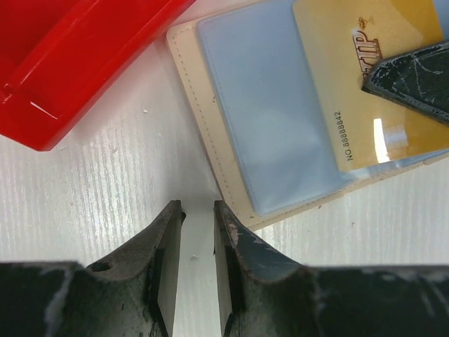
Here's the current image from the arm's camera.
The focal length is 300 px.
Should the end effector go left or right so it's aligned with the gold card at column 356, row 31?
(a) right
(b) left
a
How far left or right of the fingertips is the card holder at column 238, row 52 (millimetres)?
20 millimetres to the right.
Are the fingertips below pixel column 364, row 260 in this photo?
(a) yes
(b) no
b
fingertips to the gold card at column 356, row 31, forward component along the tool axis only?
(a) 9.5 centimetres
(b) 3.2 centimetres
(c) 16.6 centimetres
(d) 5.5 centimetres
d
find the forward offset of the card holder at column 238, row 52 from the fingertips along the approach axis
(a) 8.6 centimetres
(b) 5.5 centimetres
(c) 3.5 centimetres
b
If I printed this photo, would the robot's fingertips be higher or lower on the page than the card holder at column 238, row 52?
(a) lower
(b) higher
a
